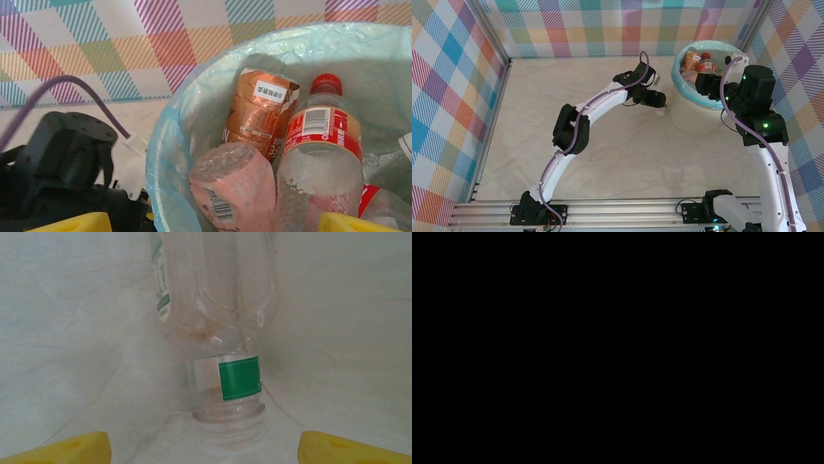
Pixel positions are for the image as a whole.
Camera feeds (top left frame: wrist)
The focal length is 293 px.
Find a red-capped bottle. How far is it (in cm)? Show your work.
Pixel: (321, 136)
Endpoints: (277, 181), (360, 199)
Size in the image = sqrt((360 - 277)**2 + (199 - 181)**2) = 85 px
True size ~ 5.8 cm
Depth = focal length * true size / size in the image = 293 * 5.8 / 85 = 20.0 cm
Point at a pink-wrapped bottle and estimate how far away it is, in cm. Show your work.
Pixel: (232, 196)
Endpoints: (216, 228), (274, 194)
Size in the image = sqrt((274 - 216)**2 + (228 - 194)**2) = 67 px
True size ~ 5.2 cm
Depth = focal length * true size / size in the image = 293 * 5.2 / 67 = 22.7 cm
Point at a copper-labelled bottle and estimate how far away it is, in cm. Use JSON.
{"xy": [258, 114], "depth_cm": 26.0}
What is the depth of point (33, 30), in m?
0.65
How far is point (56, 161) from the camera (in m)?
0.25
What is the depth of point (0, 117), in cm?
82.3
